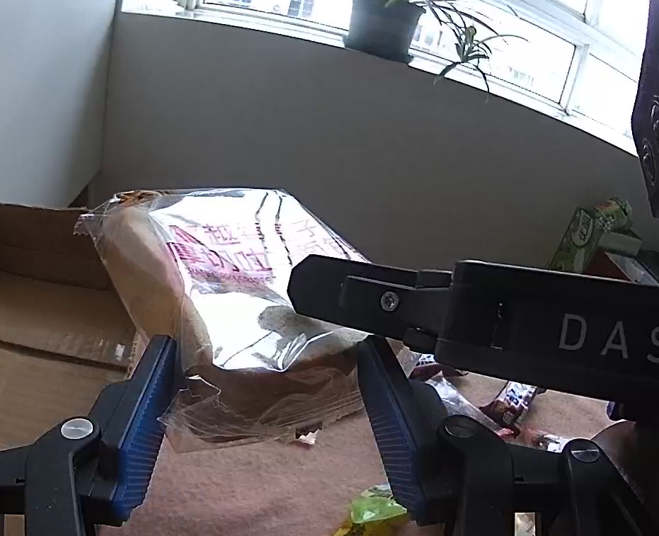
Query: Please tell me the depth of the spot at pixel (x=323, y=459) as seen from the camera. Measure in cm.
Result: The camera is separated from the spot at pixel (x=323, y=459) by 24.9 cm.
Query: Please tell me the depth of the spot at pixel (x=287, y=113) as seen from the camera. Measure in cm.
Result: The camera is separated from the spot at pixel (x=287, y=113) by 76.3 cm.
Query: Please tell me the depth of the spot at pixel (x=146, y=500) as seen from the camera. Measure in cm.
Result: The camera is separated from the spot at pixel (x=146, y=500) by 18.7 cm.
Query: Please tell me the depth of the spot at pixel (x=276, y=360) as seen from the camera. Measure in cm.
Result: The camera is separated from the spot at pixel (x=276, y=360) by 11.6 cm.
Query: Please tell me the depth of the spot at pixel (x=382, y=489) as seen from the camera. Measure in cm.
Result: The camera is separated from the spot at pixel (x=382, y=489) by 23.1 cm.
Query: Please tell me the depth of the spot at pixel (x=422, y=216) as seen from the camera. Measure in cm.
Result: The camera is separated from the spot at pixel (x=422, y=216) by 92.7 cm.
